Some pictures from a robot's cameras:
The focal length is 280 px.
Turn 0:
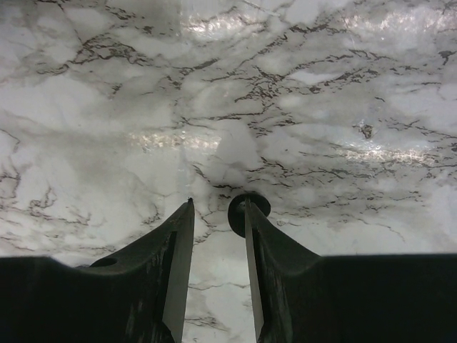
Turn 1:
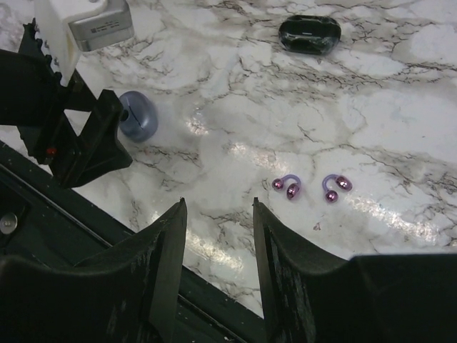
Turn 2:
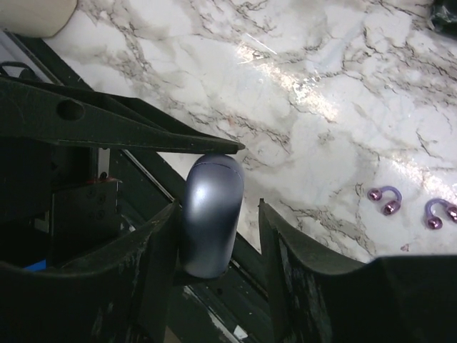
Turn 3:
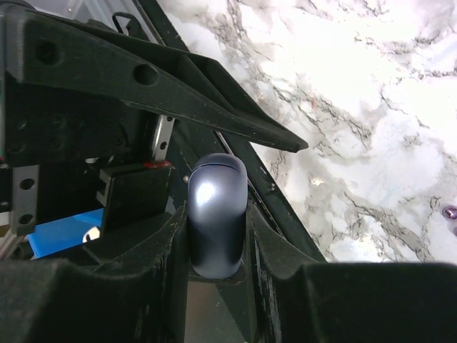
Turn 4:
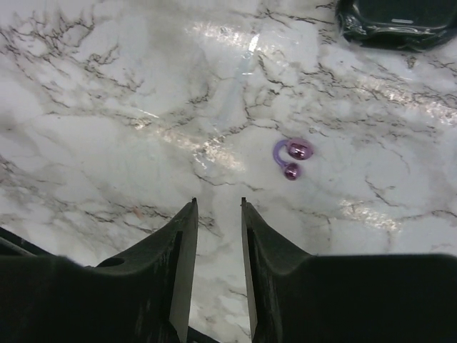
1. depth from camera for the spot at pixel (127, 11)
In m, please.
About 0.199 metres from the camera.
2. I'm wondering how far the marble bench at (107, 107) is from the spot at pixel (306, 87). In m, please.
It comes to 0.154 metres.
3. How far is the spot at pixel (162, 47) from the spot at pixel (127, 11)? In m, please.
I'd say 0.036 metres.
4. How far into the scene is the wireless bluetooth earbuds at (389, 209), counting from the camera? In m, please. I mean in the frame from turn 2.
Looks like 0.258 metres.
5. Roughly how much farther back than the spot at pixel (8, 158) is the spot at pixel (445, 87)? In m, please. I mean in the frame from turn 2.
About 0.135 metres further away.
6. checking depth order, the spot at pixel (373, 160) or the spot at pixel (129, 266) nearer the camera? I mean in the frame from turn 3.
The spot at pixel (129, 266) is closest.
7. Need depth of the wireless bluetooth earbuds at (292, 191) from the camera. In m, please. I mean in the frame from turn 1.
It's 0.283 metres away.
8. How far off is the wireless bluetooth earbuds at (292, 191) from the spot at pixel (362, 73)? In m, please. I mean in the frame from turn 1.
Just about 0.149 metres.
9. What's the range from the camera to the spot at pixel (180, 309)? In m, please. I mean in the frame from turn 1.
0.308 metres.
